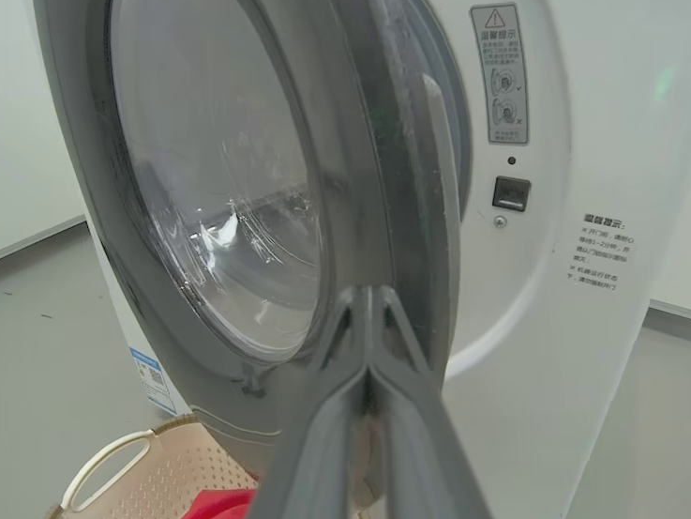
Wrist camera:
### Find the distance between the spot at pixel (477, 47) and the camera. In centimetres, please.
The depth of the spot at pixel (477, 47) is 27.1 cm.

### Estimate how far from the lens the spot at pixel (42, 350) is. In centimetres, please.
The photo places the spot at pixel (42, 350) at a depth of 85.8 cm.

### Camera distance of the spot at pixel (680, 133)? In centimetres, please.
The z-distance from the camera to the spot at pixel (680, 133) is 22.2 cm.

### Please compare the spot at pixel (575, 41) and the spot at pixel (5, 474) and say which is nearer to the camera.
Comparing the spot at pixel (575, 41) with the spot at pixel (5, 474), the nearer to the camera is the spot at pixel (575, 41).

